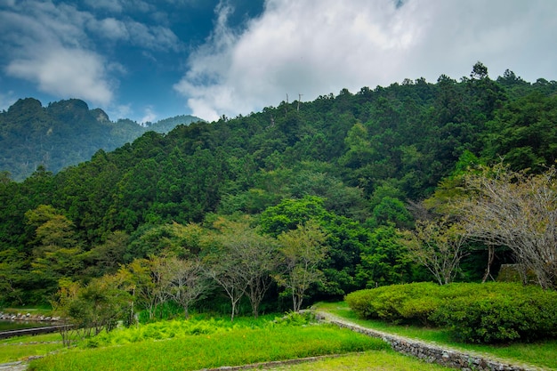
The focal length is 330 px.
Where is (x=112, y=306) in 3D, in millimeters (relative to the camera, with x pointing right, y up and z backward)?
(-7489, -5461, -14984)

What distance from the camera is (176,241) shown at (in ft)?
87.6

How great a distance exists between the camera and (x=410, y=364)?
334 inches

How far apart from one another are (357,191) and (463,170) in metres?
10.3

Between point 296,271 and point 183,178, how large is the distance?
2284 centimetres

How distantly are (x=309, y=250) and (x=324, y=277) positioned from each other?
263cm

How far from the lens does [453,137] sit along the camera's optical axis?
97.3 ft

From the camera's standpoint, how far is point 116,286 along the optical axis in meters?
19.4

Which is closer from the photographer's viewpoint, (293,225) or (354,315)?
(354,315)

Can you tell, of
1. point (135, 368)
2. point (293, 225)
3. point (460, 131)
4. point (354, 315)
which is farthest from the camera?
point (460, 131)

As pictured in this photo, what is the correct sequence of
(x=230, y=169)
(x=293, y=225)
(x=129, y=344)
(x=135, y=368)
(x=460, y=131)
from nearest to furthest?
(x=135, y=368)
(x=129, y=344)
(x=293, y=225)
(x=460, y=131)
(x=230, y=169)

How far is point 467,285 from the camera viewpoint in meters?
12.9

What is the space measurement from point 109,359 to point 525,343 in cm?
1040

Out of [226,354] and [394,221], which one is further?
[394,221]

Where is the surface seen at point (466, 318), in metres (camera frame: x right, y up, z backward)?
(4.99, -3.52, -8.80)

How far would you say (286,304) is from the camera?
23.7 metres

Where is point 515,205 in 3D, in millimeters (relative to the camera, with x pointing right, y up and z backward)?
(8364, -690, -11711)

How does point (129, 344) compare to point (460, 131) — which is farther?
point (460, 131)

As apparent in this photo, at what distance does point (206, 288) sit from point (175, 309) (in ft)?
11.2

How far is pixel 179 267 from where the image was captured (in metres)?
21.0

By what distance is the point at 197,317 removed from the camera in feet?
72.3

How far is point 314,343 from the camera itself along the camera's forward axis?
9773mm

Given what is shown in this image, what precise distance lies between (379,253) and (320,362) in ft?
45.1
